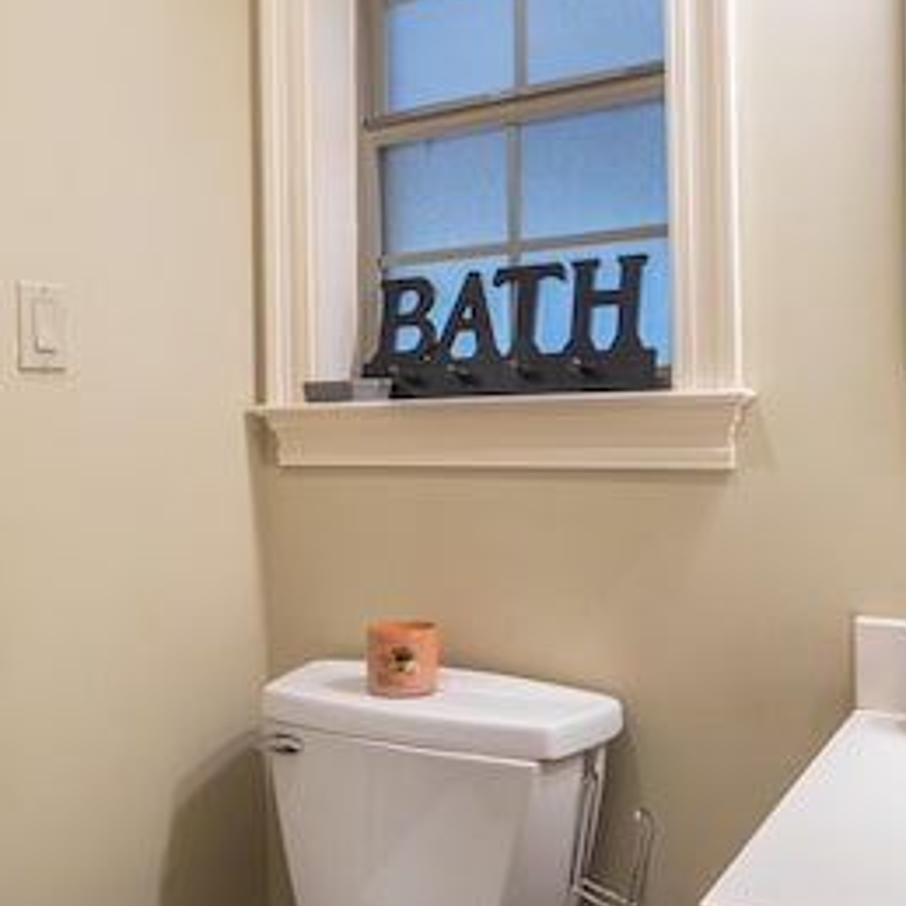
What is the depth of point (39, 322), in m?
1.271
